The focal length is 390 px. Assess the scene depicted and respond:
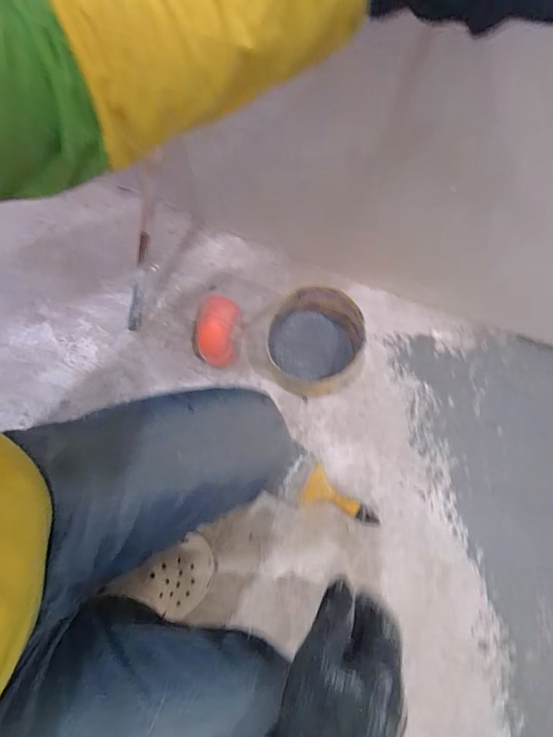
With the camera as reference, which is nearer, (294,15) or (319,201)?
(294,15)

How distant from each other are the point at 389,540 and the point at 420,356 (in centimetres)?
36.0

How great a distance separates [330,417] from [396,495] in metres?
0.191

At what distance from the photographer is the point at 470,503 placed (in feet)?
2.448

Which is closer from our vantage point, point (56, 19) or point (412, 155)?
point (56, 19)

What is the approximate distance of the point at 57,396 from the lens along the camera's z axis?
75.6 cm

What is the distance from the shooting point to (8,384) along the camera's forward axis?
740mm

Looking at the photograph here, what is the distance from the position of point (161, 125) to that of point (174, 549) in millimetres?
598

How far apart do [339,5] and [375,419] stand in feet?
2.108

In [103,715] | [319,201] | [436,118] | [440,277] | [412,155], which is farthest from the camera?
[440,277]

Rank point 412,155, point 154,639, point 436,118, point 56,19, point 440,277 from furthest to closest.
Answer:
point 440,277, point 412,155, point 436,118, point 154,639, point 56,19

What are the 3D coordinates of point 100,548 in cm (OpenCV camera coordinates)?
(-17.4, 17.8, 38.8)

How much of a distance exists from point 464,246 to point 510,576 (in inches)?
23.50

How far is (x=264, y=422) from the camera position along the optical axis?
47.4 centimetres

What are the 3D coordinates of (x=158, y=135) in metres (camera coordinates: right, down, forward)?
(-0.090, -0.177, 0.297)

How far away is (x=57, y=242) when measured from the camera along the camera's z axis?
0.838 m

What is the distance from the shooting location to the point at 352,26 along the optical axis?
10.03 inches

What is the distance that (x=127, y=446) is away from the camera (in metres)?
0.423

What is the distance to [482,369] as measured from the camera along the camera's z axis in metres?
0.781

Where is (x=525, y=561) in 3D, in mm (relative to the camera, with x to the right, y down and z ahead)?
(456, 354, 715)

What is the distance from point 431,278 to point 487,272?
95 millimetres

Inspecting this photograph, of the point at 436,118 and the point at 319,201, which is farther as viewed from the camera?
the point at 319,201

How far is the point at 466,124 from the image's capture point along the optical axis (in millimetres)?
432
